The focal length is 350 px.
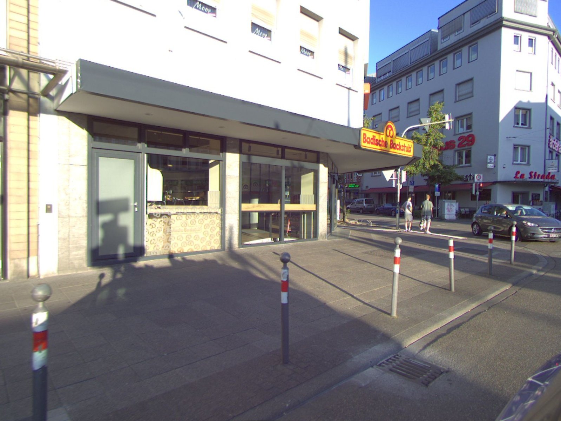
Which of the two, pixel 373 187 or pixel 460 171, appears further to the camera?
pixel 373 187

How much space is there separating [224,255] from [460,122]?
3394 cm

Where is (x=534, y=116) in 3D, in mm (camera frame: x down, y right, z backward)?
(-7811, 21906, -31399)

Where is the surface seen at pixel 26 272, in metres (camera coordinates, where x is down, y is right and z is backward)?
(0.99, -4.25, -5.59)

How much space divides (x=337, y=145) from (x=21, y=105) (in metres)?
7.31

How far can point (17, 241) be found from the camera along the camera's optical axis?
217 inches

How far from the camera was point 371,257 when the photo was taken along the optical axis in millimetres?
8449

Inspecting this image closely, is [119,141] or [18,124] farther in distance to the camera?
[119,141]

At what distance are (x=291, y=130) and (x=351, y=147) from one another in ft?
10.6

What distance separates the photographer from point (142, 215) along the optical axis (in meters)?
6.96

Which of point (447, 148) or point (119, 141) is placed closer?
point (119, 141)

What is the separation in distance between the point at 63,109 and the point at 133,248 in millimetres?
2772

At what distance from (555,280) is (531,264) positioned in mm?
1785

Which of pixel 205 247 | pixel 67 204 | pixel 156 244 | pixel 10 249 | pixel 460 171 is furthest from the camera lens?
pixel 460 171

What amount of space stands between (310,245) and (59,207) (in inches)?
237

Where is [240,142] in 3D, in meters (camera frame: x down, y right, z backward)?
(-1.63, -1.01, -8.59)

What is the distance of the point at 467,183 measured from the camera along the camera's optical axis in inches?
1276

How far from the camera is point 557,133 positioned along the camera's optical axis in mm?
35176

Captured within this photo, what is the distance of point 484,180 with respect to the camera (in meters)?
31.7

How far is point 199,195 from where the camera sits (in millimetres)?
10188

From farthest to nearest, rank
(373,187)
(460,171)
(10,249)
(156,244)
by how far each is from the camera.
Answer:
(373,187)
(460,171)
(156,244)
(10,249)

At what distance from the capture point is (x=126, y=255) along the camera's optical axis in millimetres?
6761

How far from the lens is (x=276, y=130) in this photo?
773 centimetres
